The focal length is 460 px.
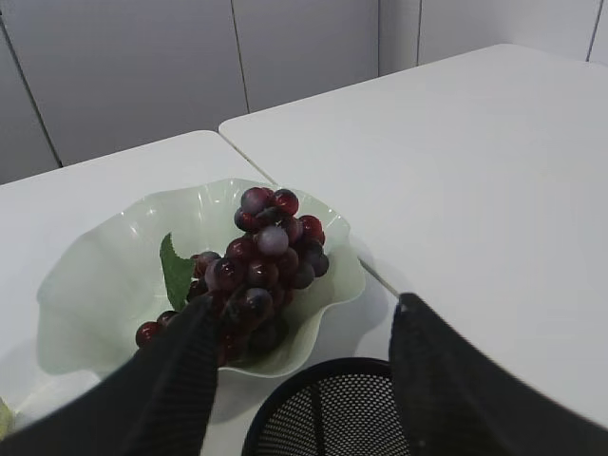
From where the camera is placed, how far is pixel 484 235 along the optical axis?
1.399ft

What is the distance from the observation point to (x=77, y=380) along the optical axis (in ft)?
1.06

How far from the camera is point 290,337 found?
1.082 ft

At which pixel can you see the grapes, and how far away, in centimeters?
(261, 257), 27.3 centimeters

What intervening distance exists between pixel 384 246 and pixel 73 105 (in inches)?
30.38

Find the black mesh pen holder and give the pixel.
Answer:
[332,418]

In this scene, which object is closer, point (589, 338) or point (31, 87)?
point (589, 338)

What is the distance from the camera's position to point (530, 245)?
1.344 feet

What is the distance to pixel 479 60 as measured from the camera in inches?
33.47

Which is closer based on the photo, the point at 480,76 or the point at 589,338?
the point at 589,338

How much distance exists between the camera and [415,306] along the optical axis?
0.11 m

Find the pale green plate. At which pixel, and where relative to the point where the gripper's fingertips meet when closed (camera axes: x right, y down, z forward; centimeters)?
[96,275], offset (-15.9, 2.5, 23.8)

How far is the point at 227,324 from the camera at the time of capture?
0.27 meters

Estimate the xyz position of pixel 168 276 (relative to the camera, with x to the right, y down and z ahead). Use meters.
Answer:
(-0.100, 0.049, 0.341)

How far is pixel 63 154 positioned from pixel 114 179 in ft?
1.60

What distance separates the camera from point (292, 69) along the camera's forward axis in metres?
1.14

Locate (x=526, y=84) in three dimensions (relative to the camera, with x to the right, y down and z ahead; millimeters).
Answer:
(344, -196, 732)

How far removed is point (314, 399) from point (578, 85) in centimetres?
70.4

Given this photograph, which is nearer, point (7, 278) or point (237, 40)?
point (7, 278)

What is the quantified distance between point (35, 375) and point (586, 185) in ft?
1.71
